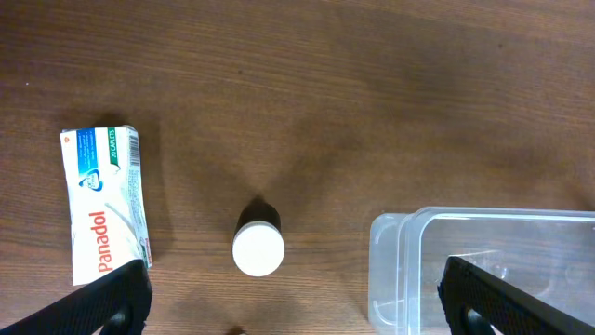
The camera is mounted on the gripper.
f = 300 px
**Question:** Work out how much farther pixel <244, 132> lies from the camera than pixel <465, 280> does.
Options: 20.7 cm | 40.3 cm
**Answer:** 20.7 cm

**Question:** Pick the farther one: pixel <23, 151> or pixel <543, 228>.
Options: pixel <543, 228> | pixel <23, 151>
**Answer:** pixel <543, 228>

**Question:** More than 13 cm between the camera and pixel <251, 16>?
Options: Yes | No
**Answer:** Yes

